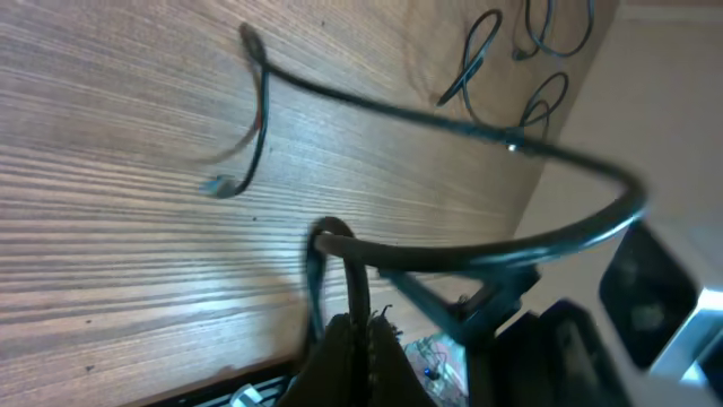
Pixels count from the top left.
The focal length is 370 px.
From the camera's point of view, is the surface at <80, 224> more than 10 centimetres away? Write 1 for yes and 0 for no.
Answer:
1
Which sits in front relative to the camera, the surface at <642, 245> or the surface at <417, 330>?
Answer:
surface at <642, 245>
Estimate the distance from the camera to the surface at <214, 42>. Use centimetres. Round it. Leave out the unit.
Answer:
25
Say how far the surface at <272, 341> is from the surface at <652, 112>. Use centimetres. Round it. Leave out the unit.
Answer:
83
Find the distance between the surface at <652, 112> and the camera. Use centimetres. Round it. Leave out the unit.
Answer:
73
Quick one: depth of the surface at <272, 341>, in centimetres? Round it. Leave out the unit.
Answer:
42
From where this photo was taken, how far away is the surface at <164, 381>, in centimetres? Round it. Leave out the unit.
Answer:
34
